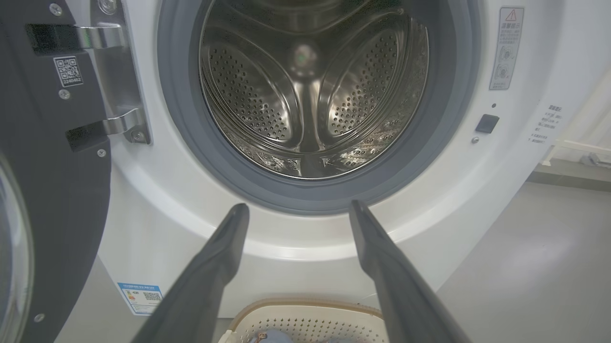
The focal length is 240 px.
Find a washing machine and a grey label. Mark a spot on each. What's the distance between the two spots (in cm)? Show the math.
Washing machine: at (293, 107), depth ≈ 58.8 cm
Grey label: at (67, 65), depth ≈ 16.0 cm
Difference in the image plane ≈ 17.8 cm
Depth difference = 58.8 − 16.0 = 42.8 cm
Straight-line distance = √(difference in the image plane² + depth difference²) = √(17.8² + 42.8²) = 46.4 cm
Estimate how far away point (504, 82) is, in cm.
25.2
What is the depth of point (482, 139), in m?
0.29
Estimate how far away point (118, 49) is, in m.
0.20
